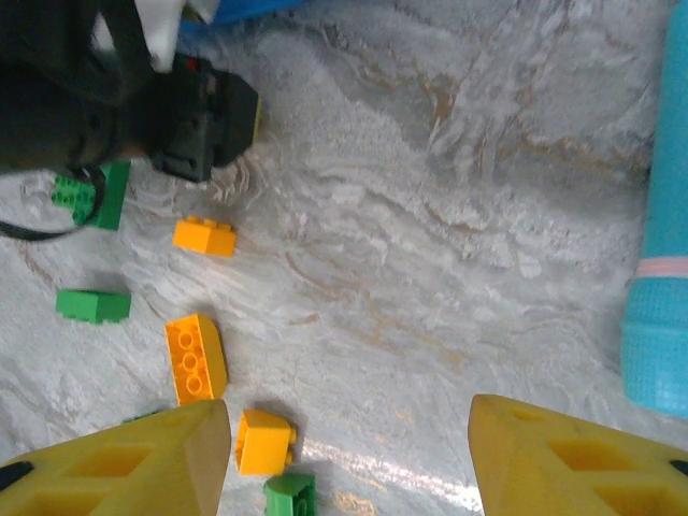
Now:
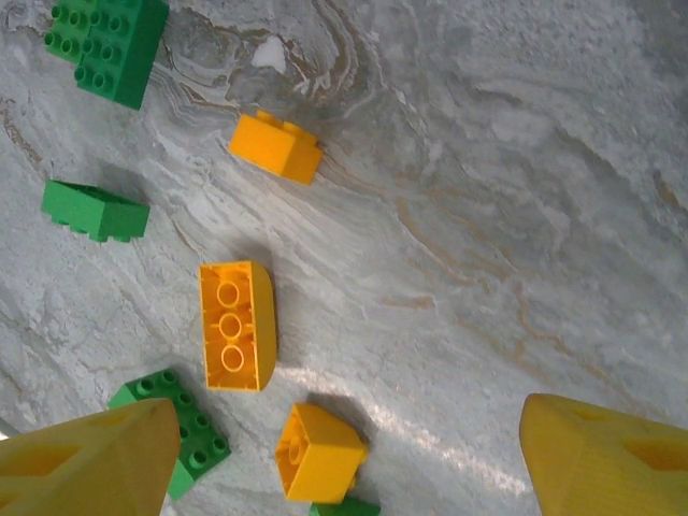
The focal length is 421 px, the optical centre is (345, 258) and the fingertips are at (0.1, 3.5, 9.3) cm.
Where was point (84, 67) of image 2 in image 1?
[78, 210]
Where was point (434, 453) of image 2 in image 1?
[341, 422]
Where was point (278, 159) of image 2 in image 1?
[202, 243]
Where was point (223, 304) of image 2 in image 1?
[183, 348]
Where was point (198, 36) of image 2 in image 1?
[150, 176]
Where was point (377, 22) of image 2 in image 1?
[256, 148]
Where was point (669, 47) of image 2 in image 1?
[414, 134]
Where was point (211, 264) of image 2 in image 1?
[172, 322]
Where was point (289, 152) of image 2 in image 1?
[208, 237]
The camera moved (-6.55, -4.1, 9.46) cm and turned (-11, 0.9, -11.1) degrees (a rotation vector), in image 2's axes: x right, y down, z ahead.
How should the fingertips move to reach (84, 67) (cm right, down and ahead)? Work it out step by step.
Match in image 1: (78, 210)
Lens distortion: small
Corrected for the turn = (78, 210) rotated by (11, -0.9, 11.1) degrees = (77, 69)
Parallax in x = 77 - 84 = -7 px, too small to triangulate
Depth ~ 24.0 cm
Right of the camera ~ -15.1 cm
Down from the camera ~ -11.1 cm
Offset = (right, down, depth) - fingertips = (-15.1, -11.1, 24.0) - (0.1, 3.5, 9.3) = (-15.2, -14.6, 14.7) cm
Between the fingers? no
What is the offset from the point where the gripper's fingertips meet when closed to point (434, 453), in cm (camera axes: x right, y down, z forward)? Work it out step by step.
Match in image 1: (341, 422)
Lens distortion: small
Corrected for the turn = (341, 422) rotated by (11, -0.9, 11.1) degrees = (312, 331)
Parallax in x = 312 - 434 = -122 px
Pixels from centre = 312 - 345 = -33 px
Depth = (focal length * move right - pixels from centre * move ahead) / parallax = (421 * (-6.55) - (-33) * 9.46) / (-122) = (-2757.55 - (-312.18)) / (-122) = -2445.37 / (-122) = 20.0 cm
Right of the camera = (x - centre x) * depth / focal length = (434 - 345) * 20.0 / 421 = 4.2 cm
Down from the camera = (y - centre y) * depth / focal length = (453 - 258) * 20.0 / 421 = 9.3 cm
Offset = (right, down, depth) - fingertips = (4.2, 9.3, 20.0) - (0.1, 3.5, 9.3) = (4.1, 5.8, 10.7) cm
Between the fingers? no
